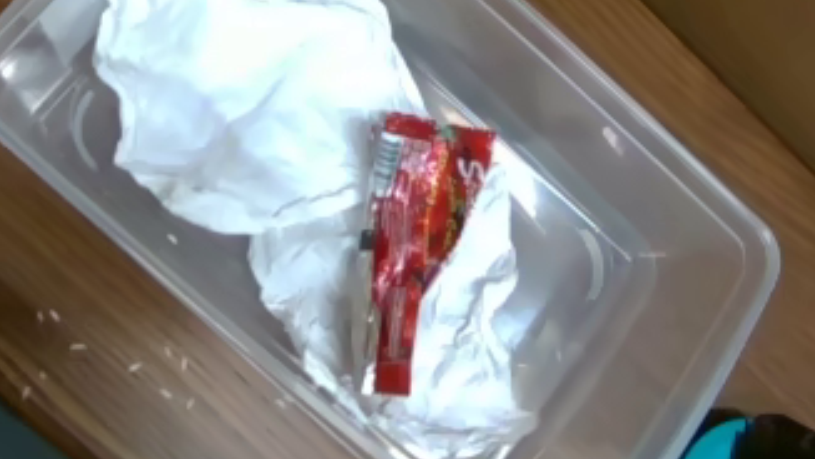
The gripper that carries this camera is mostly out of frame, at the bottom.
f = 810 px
Forward distance along the gripper's pointing direction, fingertips to the red wrapper? Answer: 258mm
Is the red wrapper left or right of the robot hand? Answer: Right
